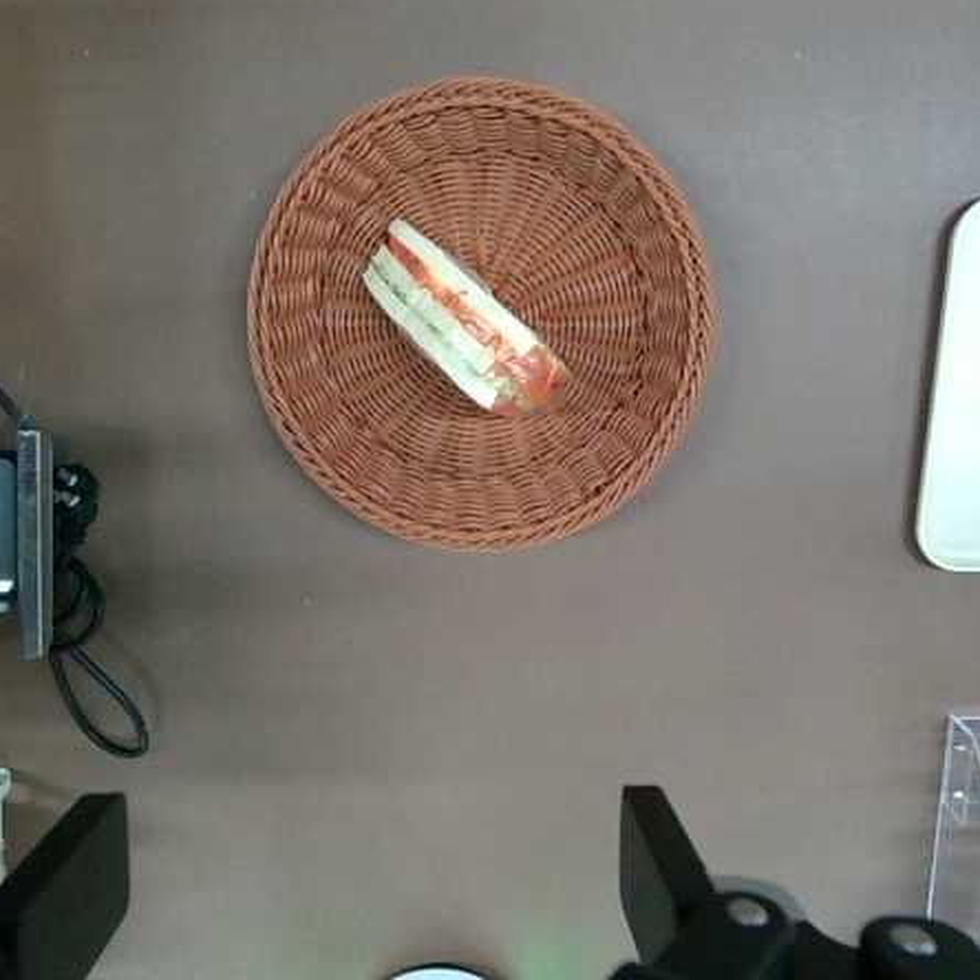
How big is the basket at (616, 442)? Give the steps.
Real size ≈ 29.3 cm
Edges: (478, 78), (478, 550)
Size in the image = 550 − 78 = 472 px
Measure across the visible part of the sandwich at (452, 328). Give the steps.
Real size ≈ 5.1 cm
Edges: (426, 355), (488, 293)
Size in the image = √((488 − 426)² + (355 − 293)²) = 88 px
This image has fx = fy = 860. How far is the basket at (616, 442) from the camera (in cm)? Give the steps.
Depth = focal length × real size ÷ size in the image = 860 × 29.3 ÷ 472 = 53.4 cm
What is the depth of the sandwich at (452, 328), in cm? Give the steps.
Depth = focal length × real size ÷ size in the image = 860 × 5.1 ÷ 88 = 49.8 cm
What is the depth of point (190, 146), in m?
0.565
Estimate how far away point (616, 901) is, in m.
0.688
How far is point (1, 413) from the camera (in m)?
0.602
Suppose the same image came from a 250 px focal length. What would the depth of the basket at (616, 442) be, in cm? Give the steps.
Depth = focal length × real size ÷ size in the image = 250 × 29.3 ÷ 472 = 15.5 cm
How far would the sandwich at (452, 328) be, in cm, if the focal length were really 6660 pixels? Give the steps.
Depth = focal length × real size ÷ size in the image = 6660 × 5.1 ÷ 88 = 386.0 cm
